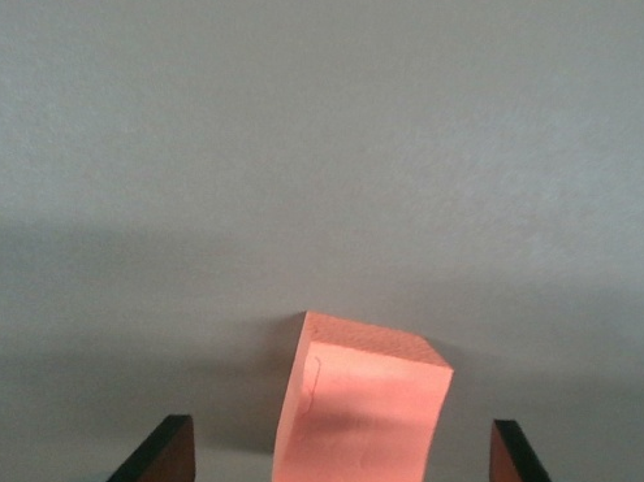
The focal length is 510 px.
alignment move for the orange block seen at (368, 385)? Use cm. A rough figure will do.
right by 1 centimetre, then up by 1 centimetre
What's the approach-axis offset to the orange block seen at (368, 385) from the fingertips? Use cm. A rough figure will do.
3 centimetres
